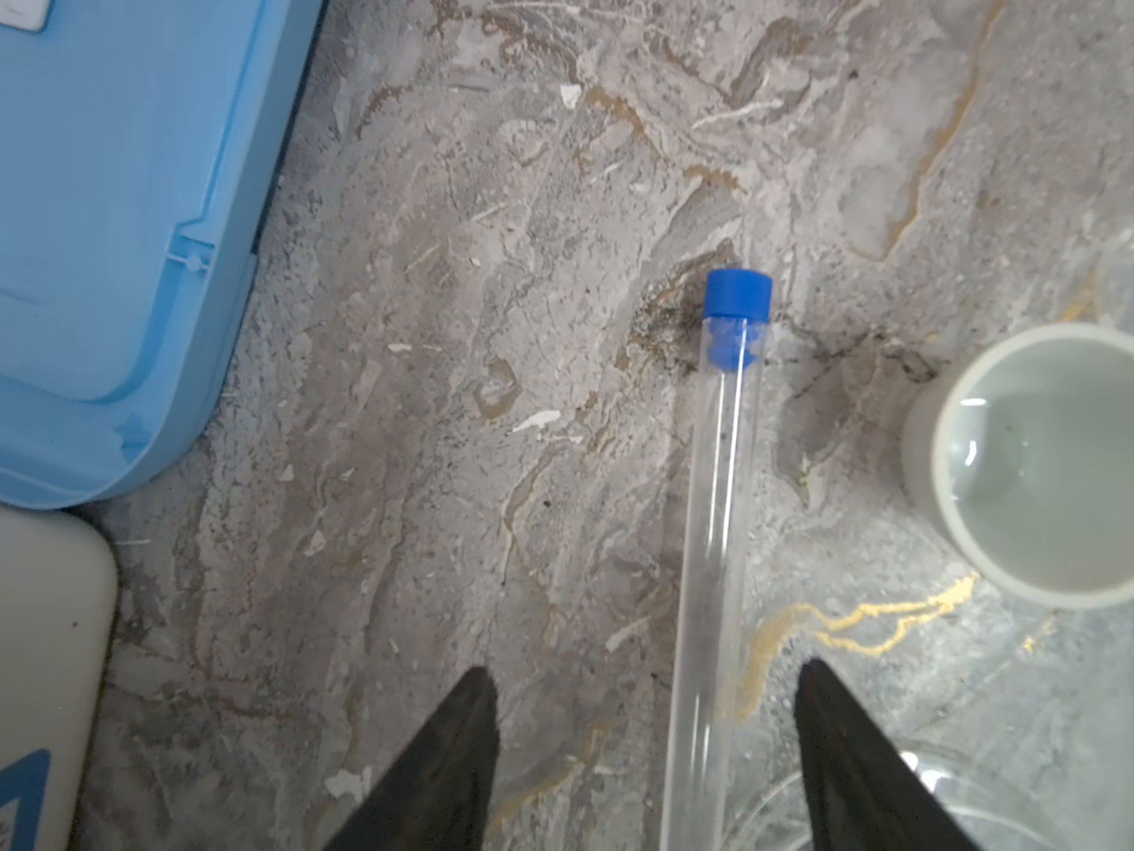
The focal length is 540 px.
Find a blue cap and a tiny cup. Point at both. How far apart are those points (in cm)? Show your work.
Blue cap: at (739, 296), depth ≈ 11.9 cm
Tiny cup: at (1070, 465), depth ≈ 11.0 cm
Offset across the image ≈ 7.5 cm
Depth offset = 11.9 − 11.0 = 0.9 cm
Straight-line distance = √(offset across the image² + depth offset²) = √(7.5² + 0.9²) = 7.6 cm
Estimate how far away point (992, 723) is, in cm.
12.4
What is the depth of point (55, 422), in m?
0.147
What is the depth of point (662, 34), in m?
0.138
